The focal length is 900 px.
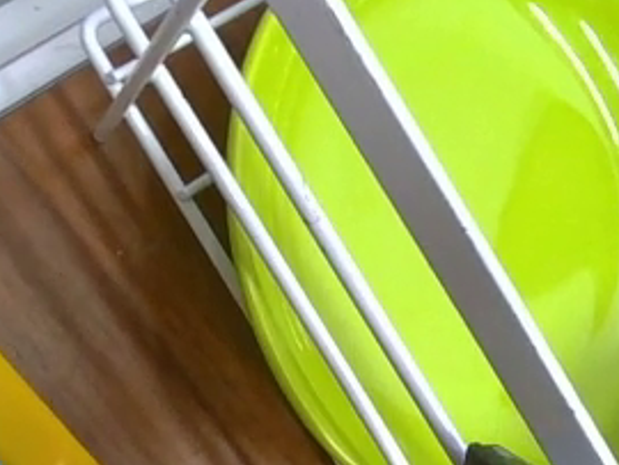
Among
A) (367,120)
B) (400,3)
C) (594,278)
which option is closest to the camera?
(367,120)

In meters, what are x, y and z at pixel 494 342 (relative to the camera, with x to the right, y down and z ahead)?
(0.025, 0.015, 0.121)

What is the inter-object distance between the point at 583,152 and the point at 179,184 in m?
0.12

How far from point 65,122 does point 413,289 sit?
0.09 m

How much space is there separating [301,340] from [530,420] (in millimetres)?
79

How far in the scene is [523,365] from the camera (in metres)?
0.12

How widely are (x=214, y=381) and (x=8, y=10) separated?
101 millimetres

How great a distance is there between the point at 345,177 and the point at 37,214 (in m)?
0.07

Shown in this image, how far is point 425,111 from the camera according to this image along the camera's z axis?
0.24m

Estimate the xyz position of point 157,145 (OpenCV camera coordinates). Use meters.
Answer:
(-0.036, -0.020, 0.211)

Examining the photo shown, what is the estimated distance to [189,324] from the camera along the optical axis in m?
0.22

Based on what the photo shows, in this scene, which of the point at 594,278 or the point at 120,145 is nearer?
the point at 120,145

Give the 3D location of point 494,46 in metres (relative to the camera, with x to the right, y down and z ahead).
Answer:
(0.050, -0.050, 0.253)

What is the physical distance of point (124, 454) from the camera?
7.91 inches

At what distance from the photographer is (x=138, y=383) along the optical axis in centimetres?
20.6

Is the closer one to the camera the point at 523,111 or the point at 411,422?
the point at 411,422

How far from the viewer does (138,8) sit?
0.22 meters

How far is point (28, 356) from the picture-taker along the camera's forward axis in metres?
0.19

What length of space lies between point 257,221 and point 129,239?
4.6 cm

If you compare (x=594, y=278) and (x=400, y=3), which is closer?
(x=400, y=3)

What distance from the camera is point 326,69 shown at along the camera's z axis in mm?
117

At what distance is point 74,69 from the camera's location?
0.21 m

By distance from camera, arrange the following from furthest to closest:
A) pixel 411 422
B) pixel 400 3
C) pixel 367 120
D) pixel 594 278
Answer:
pixel 594 278, pixel 400 3, pixel 411 422, pixel 367 120
